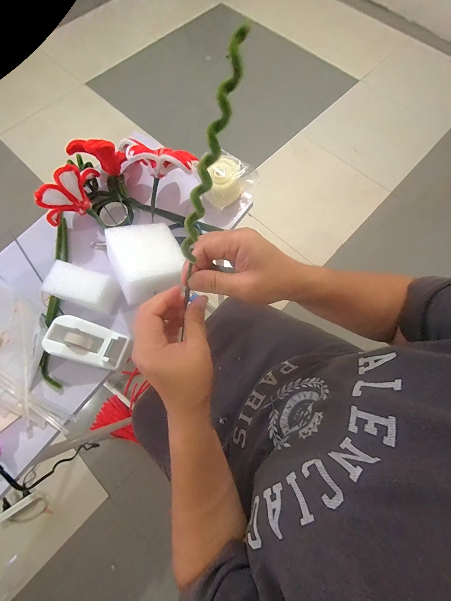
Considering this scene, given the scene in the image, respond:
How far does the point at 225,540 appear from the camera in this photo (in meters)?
0.250

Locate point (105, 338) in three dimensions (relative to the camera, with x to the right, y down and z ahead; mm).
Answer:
(-166, 53, 342)

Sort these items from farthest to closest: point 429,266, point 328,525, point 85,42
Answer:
point 85,42
point 429,266
point 328,525

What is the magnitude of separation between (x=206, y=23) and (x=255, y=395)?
1845 millimetres

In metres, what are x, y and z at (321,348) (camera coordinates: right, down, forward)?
(0.199, 0.099, 0.513)

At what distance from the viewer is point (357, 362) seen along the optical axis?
268 mm

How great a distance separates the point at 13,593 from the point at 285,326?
1.165 m

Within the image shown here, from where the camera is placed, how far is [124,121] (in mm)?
1426

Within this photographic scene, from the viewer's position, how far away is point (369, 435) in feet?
0.675

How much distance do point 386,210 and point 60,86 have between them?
2.158 meters

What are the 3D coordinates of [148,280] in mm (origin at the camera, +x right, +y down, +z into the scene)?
(-95, -25, 304)

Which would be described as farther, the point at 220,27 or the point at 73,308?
the point at 220,27

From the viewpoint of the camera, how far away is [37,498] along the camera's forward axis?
0.836 metres

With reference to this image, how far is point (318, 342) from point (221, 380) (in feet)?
0.715

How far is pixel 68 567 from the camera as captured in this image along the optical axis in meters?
0.773

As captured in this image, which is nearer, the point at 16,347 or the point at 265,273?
the point at 265,273

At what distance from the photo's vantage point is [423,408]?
187 mm

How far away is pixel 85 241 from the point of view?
16.50 inches

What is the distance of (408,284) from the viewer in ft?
1.007

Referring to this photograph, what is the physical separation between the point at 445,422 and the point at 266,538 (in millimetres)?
170

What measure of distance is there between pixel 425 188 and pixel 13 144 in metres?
2.221

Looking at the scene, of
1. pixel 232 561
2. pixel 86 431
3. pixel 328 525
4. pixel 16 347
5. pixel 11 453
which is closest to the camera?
pixel 328 525

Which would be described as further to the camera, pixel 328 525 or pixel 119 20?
pixel 119 20
